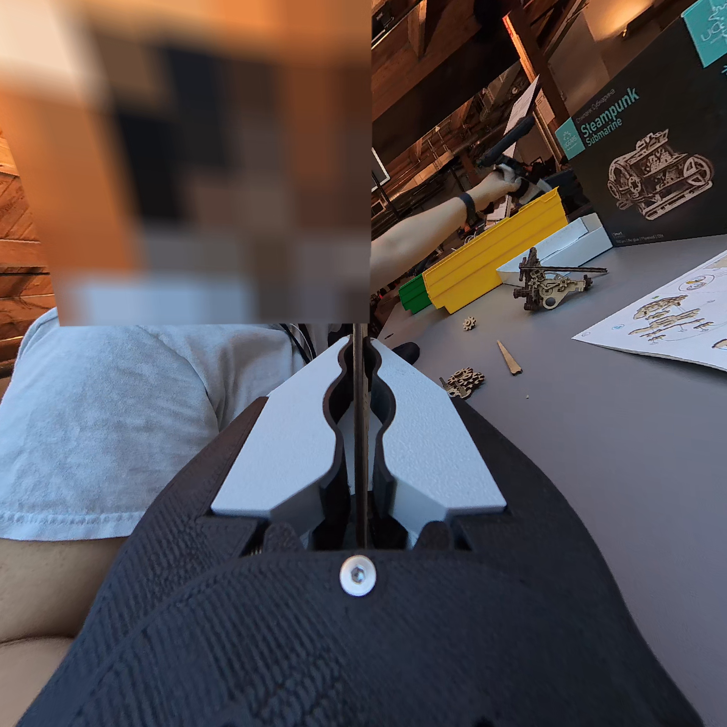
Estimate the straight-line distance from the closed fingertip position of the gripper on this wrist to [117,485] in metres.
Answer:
0.17

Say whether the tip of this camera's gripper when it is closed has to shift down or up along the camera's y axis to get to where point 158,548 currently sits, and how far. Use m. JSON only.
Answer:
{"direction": "down", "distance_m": 0.048}

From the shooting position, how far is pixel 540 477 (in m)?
0.07

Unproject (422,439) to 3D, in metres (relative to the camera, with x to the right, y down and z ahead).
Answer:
(0.015, 0.020, 0.080)

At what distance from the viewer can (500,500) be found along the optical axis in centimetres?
6.6

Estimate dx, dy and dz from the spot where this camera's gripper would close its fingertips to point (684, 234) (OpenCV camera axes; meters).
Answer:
(0.326, -0.117, 0.155)

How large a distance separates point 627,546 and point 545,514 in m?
0.09

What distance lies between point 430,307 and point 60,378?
916 mm

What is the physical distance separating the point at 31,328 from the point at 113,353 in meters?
0.09

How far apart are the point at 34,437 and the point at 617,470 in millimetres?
314

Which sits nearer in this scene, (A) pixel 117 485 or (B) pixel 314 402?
(B) pixel 314 402

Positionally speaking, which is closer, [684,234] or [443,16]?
[684,234]

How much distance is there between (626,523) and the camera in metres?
0.12

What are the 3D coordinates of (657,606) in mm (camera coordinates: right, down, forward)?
(94, 78, 97)

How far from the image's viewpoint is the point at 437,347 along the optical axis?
1.654ft

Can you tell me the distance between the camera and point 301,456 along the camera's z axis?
7.6 centimetres

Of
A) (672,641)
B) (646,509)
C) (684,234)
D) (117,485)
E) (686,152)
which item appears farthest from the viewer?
(684,234)

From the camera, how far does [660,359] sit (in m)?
0.19

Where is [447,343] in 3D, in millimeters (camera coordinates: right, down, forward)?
(135, -33, 492)

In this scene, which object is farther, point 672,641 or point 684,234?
point 684,234

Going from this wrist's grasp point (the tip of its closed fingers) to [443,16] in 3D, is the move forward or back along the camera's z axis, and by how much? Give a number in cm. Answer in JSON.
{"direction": "forward", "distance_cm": 387.8}

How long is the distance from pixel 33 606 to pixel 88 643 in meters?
0.17

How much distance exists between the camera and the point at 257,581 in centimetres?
4.9

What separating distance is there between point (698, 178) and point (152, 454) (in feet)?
1.61

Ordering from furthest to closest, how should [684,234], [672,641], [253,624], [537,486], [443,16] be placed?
[443,16]
[684,234]
[672,641]
[537,486]
[253,624]

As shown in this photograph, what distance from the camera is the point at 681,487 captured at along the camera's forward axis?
0.12 metres

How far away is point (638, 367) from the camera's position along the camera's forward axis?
19.3 centimetres
